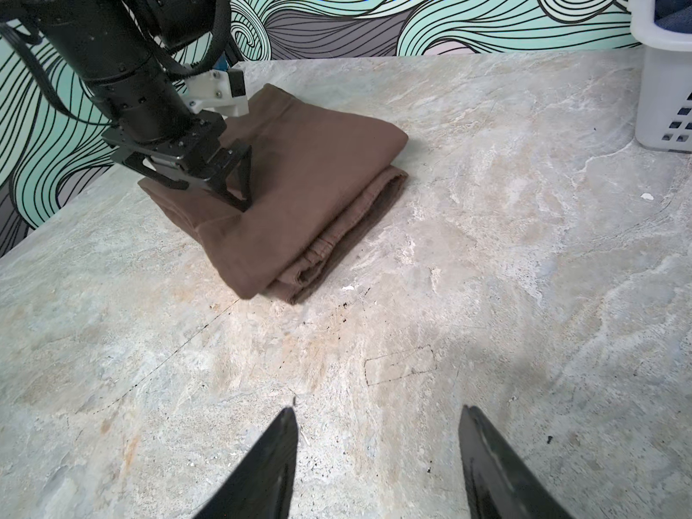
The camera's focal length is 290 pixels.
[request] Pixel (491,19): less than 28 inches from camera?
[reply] Yes.
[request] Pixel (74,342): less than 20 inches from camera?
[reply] Yes.
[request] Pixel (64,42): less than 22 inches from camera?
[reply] Yes.
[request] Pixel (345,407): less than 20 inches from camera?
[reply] Yes.
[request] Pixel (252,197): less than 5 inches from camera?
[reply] No.
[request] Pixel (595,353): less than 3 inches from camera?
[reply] No.
